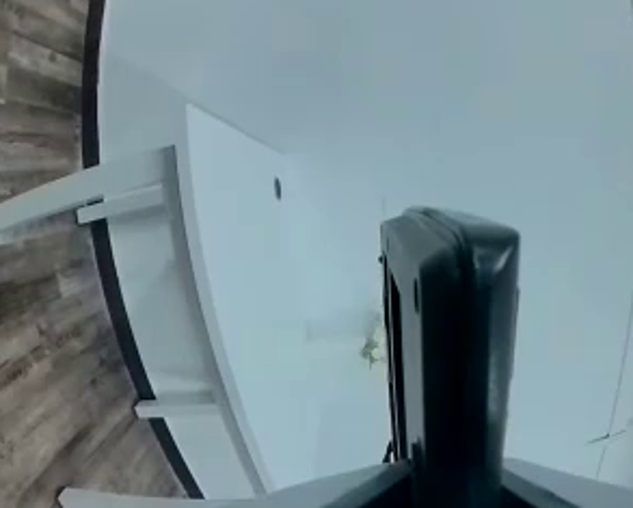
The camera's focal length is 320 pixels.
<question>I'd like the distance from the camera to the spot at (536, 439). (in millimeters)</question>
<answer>1194 mm.</answer>
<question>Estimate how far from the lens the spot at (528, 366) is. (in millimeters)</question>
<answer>1136 mm.</answer>
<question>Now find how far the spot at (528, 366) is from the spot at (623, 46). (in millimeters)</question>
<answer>1486 mm.</answer>
